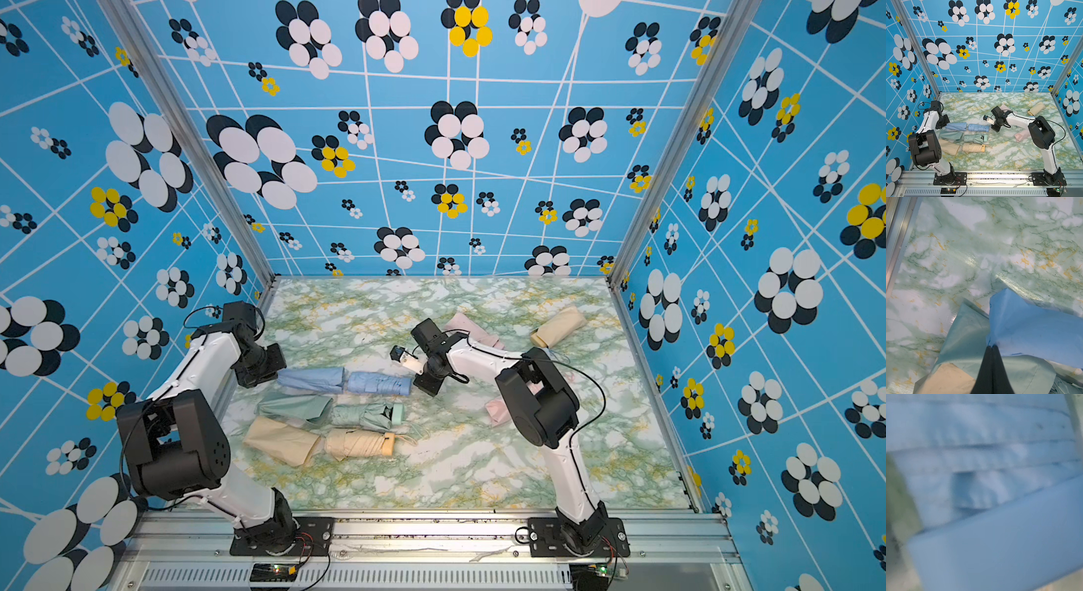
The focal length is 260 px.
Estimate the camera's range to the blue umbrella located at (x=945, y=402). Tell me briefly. The blue umbrella located at (x=945, y=402) has a depth from the camera of 7.0 cm.
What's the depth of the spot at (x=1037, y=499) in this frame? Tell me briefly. The estimated depth of the spot at (x=1037, y=499) from the camera is 7.0 cm.
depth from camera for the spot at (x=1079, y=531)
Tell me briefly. The spot at (x=1079, y=531) sits 6.9 cm from the camera.
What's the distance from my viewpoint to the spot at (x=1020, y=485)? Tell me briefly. The distance between the lens and the spot at (x=1020, y=485) is 7.1 cm.
